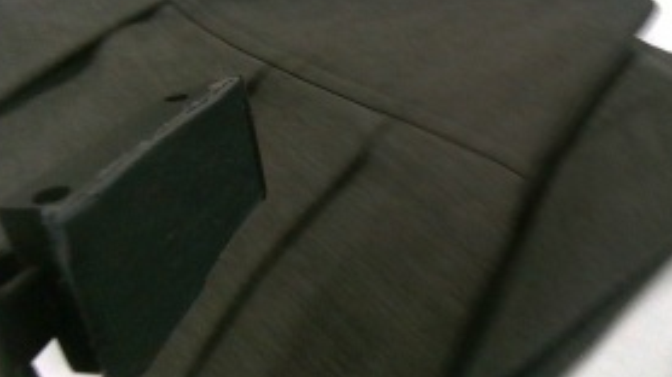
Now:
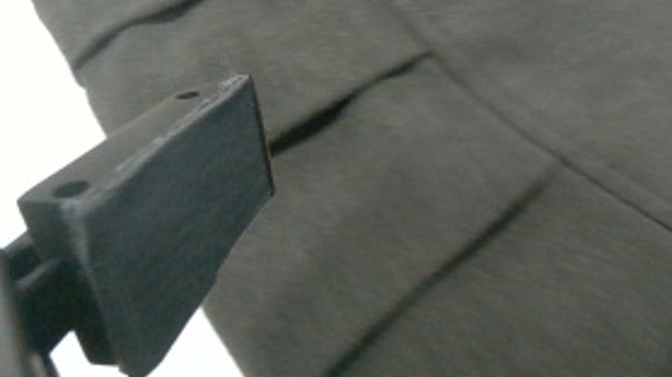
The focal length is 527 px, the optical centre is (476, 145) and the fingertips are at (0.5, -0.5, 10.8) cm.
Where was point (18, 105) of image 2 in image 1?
out of view
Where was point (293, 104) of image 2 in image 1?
[43, 51]
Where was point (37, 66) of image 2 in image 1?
out of view
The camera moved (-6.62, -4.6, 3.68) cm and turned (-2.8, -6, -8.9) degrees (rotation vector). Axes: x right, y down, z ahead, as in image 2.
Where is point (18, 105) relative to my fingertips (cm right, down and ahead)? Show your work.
Same point in image 1: out of view, so can't triangulate
Depth ~ 17.8 cm
Right of the camera ~ -15.7 cm
Down from the camera ~ -1.4 cm
Offset = (right, down, depth) - fingertips = (-15.7, -1.4, 17.8) - (0.5, -0.5, 10.8) = (-16.2, -0.9, 7.0) cm
Between the fingers? no
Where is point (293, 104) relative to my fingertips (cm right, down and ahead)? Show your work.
Same point in image 1: (43, 51)
Lens distortion: small
With the camera's turn undone = (43, 51) rotated by (2.8, 6, 8.9) degrees = (144, -26)
Shift in x = 144 - 293 = -149 px
Pixels from centre = 144 - 476 = -332 px
Depth = (focal length * move right - pixels from centre * move ahead) / shift = (527 * (-6.62) - (-332) * 3.68) / (-149) = (-3488.74 - (-1221.76)) / (-149) = -2266.98 / (-149) = 15.2 cm
Right of the camera = (x - centre x) * depth / focal length = (293 - 476) * 15.2 / 527 = -5.3 cm
Down from the camera = (y - centre y) * depth / focal length = (104 - 145) * 15.2 / 527 = -1.2 cm
Offset = (right, down, depth) - fingertips = (-5.3, -1.2, 15.2) - (0.5, -0.5, 10.8) = (-5.8, -0.7, 4.4) cm
Between the fingers? no
